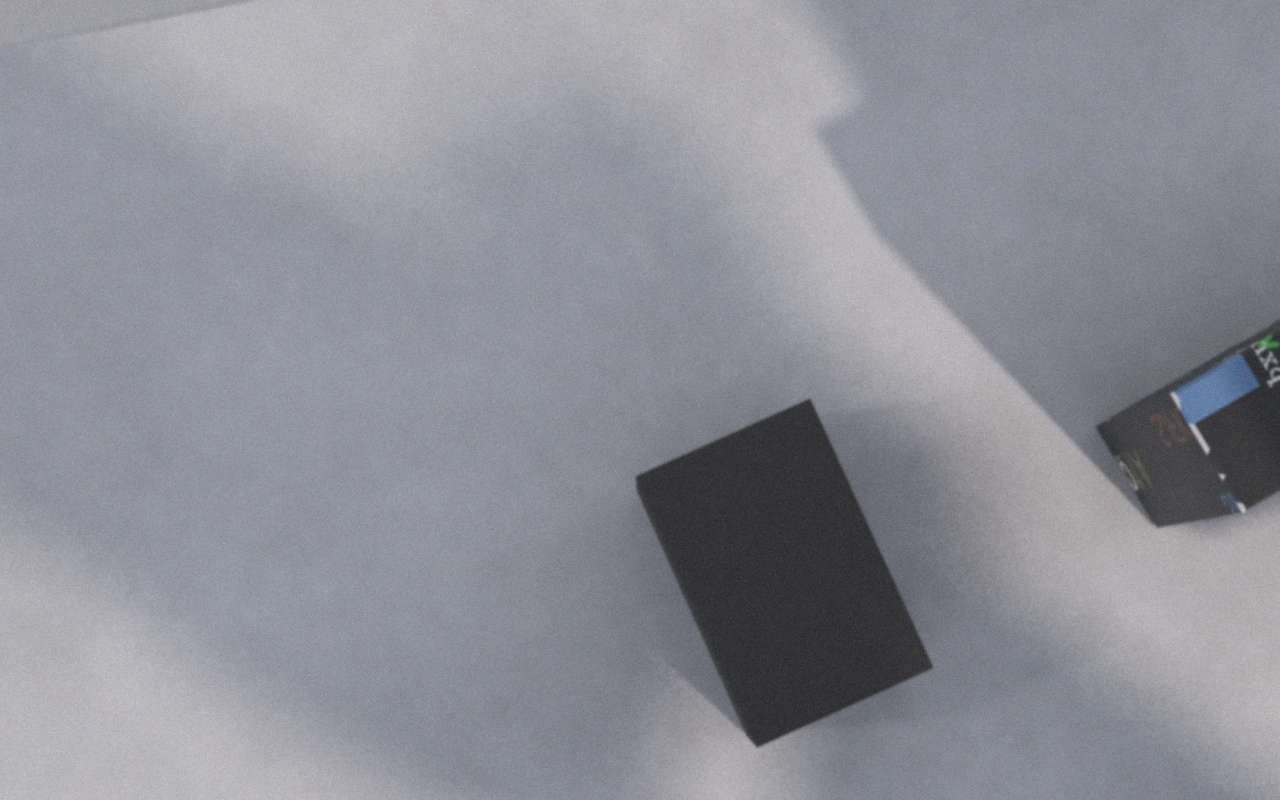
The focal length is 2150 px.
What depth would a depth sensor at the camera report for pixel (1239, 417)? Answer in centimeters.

43.3 centimetres

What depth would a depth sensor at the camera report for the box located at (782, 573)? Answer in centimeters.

45.4 centimetres

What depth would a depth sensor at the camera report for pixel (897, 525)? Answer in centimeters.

50.6 centimetres

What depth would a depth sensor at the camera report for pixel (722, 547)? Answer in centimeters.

45.4 centimetres

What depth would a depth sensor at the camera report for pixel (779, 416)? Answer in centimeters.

45.7 centimetres

